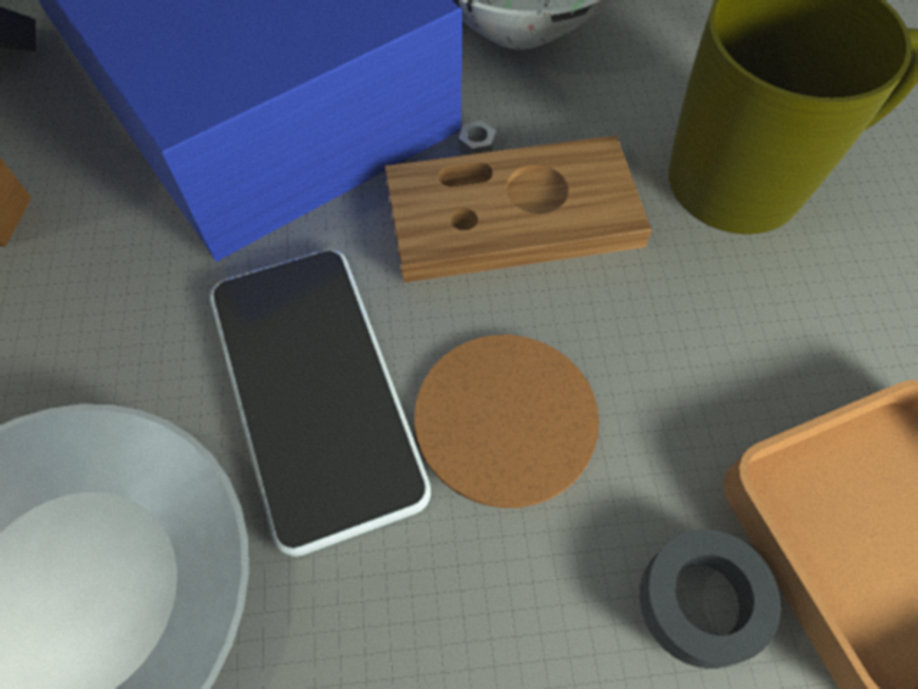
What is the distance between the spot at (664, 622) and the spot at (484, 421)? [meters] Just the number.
0.117

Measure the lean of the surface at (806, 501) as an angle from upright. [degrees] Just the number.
90

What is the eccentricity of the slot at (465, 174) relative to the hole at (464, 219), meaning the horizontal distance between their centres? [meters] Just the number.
0.031

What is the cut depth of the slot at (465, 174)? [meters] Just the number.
0.012

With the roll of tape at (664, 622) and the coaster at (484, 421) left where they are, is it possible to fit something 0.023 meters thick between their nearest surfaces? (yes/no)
Yes

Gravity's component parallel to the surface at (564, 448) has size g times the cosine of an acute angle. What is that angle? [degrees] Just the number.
90

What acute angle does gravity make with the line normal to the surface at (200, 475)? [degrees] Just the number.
33

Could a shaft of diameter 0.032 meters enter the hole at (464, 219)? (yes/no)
No

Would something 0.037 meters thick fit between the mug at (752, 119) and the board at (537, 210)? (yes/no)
No

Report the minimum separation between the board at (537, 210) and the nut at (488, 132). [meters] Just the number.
0.009

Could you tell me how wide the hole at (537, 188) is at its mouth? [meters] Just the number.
0.034

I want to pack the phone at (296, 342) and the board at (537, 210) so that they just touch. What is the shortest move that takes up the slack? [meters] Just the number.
0.025

